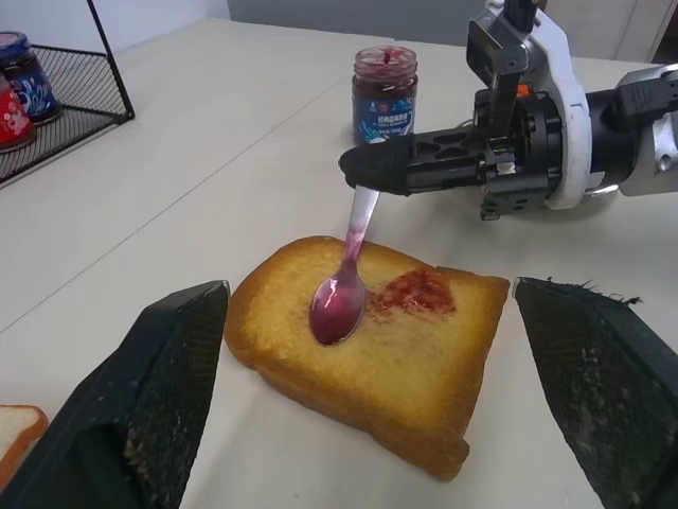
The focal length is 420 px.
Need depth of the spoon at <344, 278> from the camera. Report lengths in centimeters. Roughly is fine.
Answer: 23 centimeters.
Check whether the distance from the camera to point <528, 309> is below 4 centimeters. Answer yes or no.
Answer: No.
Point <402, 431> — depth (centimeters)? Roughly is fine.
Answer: 17 centimeters.
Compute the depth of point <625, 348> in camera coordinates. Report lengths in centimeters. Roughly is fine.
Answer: 6 centimeters.
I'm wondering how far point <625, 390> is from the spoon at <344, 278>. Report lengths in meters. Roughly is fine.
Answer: 0.17 meters.
